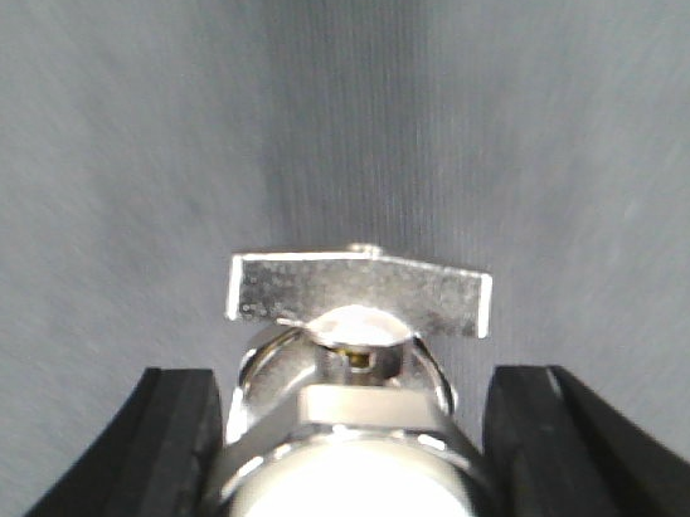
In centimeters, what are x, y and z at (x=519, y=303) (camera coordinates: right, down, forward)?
(5.9, 1.5, 21.2)

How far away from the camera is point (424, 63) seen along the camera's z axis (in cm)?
20.6

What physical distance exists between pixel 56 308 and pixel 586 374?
0.179 m

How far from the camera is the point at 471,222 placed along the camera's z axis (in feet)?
0.691

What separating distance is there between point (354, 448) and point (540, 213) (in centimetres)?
14.3

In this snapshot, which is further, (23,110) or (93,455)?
(23,110)

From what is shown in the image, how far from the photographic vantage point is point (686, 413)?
0.215 meters

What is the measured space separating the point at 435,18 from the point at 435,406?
0.486ft

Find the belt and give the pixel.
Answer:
(102,115)

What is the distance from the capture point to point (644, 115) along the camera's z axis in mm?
206

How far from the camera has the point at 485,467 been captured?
0.312 feet

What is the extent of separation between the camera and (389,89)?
20.6cm

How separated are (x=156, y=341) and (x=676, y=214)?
0.586 ft

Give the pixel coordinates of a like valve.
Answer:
(360, 341)

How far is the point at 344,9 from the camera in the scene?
0.204 m

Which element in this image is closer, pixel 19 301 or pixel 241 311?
pixel 241 311

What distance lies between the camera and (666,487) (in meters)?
0.075

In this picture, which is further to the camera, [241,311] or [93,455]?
[241,311]

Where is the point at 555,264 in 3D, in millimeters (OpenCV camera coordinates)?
(71, 2, 211)
